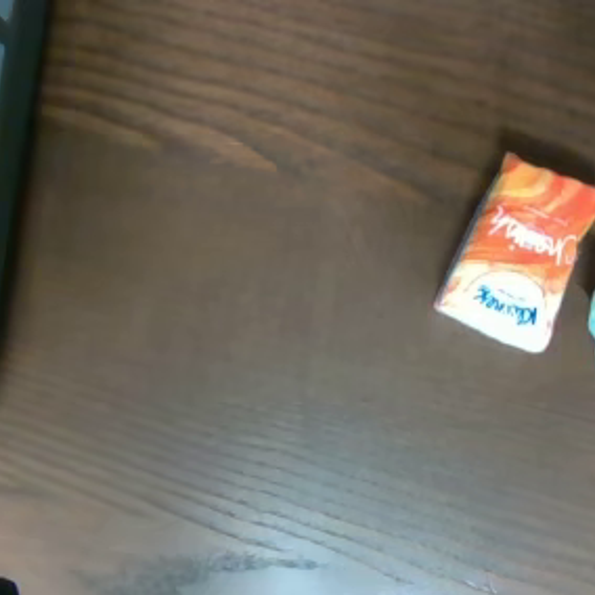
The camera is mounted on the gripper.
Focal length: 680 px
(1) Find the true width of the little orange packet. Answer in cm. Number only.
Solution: 4.6
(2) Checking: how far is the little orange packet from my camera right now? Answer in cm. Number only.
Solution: 28.6
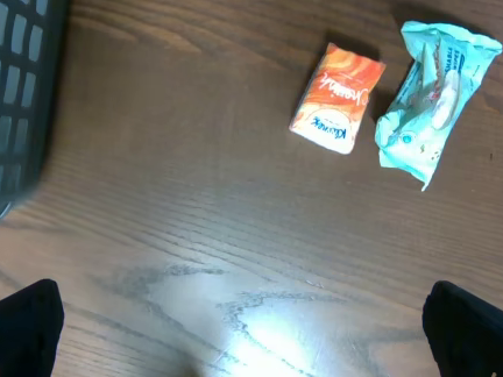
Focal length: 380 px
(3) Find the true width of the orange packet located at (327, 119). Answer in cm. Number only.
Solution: 4.7
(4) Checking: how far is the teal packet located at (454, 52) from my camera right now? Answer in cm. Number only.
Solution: 26.9
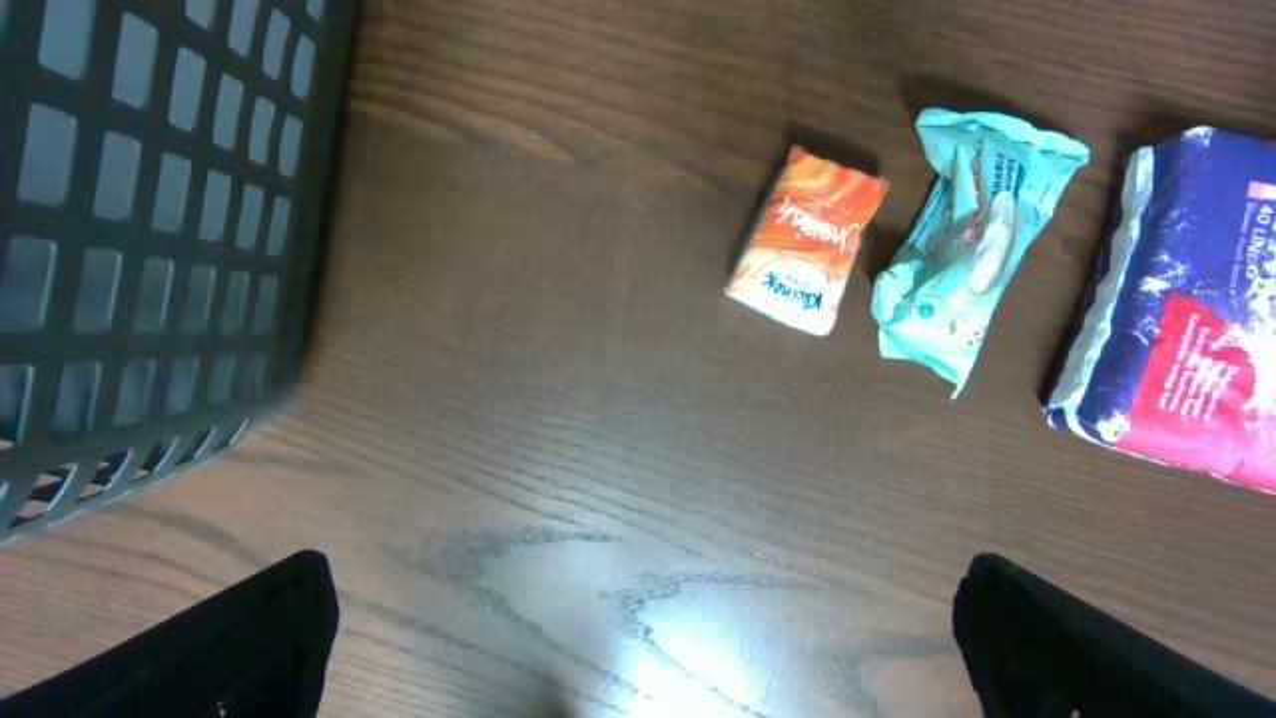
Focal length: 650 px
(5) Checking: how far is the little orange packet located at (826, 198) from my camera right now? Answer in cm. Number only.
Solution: 28.3
